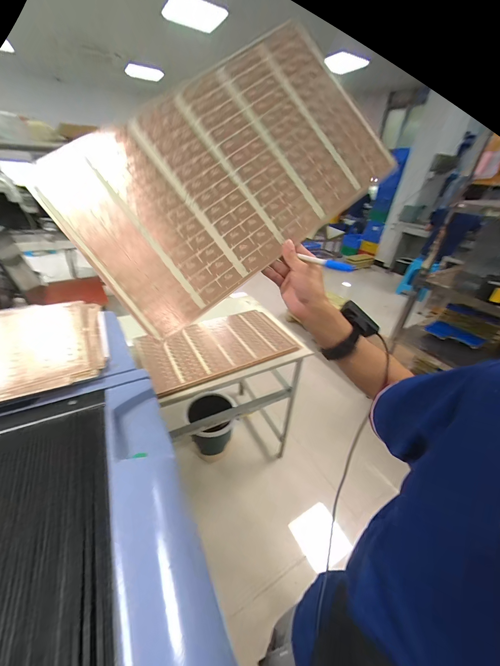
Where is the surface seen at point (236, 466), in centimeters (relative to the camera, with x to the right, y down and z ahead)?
(-6.9, 68.4, 127.3)

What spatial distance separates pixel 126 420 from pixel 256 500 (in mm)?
1039

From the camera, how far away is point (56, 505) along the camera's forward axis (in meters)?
0.294

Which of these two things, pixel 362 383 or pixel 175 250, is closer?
pixel 175 250

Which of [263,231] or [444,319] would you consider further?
[444,319]

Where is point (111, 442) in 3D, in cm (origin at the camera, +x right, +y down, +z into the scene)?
(-20.3, 16.1, 36.6)

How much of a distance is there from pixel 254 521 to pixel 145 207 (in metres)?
1.258

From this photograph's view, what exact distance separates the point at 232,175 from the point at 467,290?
1249mm

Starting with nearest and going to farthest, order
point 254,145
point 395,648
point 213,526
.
point 395,648 < point 254,145 < point 213,526

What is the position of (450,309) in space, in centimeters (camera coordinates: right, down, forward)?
(115.4, -13.6, 143.5)

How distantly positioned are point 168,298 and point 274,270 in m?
0.179

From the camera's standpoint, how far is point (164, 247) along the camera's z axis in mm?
380

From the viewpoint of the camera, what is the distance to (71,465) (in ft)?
1.077

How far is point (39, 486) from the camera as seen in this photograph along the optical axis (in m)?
0.307

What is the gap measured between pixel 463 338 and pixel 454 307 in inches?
7.28

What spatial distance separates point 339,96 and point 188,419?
1.239 m

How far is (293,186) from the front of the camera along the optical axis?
412 mm

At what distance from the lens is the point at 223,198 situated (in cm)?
38.5

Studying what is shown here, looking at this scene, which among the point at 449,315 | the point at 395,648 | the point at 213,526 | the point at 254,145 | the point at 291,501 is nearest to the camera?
the point at 395,648

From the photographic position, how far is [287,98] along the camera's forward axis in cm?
39.8

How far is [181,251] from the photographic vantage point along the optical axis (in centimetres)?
38.5

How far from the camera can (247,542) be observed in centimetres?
101.3
